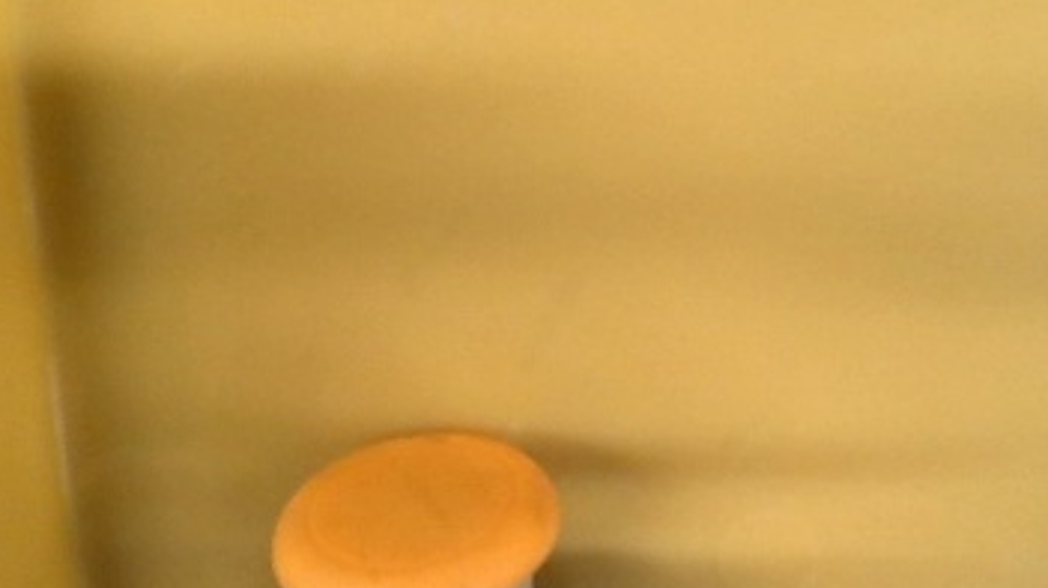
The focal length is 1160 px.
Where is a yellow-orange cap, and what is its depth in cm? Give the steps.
Pixel: (422, 529)
Opposite edges: (276, 529), (556, 529)
Size in the image = 556 - 276 = 280 px
Physical size: about 3.8 cm
Distance from the camera = focal length * physical size / size in the image = 1160 * 3.8 / 280 = 15.7 cm
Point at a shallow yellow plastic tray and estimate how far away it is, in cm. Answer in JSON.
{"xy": [768, 40], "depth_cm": 15.4}
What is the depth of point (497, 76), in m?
0.16
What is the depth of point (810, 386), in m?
0.17
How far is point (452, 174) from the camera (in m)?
0.16
